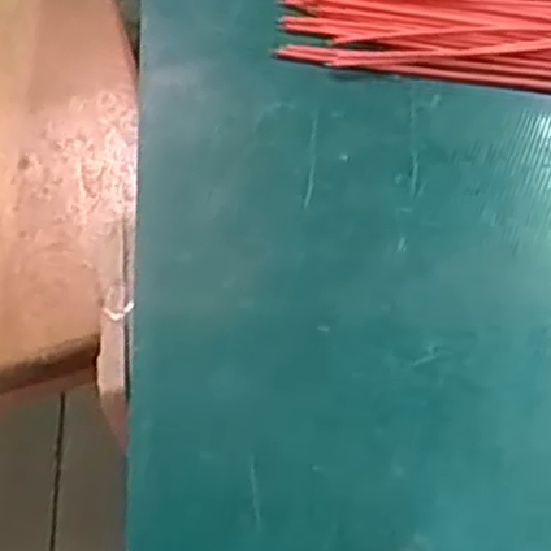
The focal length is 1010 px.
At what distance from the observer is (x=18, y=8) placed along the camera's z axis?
740 millimetres

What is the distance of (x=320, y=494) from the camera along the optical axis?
26.3 cm

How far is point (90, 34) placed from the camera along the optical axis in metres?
0.70

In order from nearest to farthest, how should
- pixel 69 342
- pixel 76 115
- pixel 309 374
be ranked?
pixel 309 374, pixel 69 342, pixel 76 115

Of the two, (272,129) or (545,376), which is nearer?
(545,376)

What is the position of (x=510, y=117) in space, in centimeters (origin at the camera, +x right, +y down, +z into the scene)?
(7.8, -5.3, 33.5)

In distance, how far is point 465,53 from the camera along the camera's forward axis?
0.35 m

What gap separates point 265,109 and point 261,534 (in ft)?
0.50

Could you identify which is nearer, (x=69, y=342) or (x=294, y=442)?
(x=294, y=442)

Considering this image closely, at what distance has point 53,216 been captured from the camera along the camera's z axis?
2.007 ft

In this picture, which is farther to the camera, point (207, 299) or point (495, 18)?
point (495, 18)

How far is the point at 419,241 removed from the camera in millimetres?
310

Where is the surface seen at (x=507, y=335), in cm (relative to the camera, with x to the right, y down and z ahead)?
(6.6, 1.7, 28.8)

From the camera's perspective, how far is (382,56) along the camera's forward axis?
355mm

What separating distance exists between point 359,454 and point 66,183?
0.40 m

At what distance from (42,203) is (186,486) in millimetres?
391

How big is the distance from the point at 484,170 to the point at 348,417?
98 mm

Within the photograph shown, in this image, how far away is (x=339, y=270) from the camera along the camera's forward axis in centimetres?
30.6

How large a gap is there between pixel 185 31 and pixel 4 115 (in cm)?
34.3

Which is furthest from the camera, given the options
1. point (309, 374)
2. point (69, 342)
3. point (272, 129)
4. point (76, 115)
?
point (76, 115)

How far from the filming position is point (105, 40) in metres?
0.70

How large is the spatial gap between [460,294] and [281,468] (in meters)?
0.08

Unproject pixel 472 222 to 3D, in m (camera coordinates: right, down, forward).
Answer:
(0.061, -0.016, 0.312)
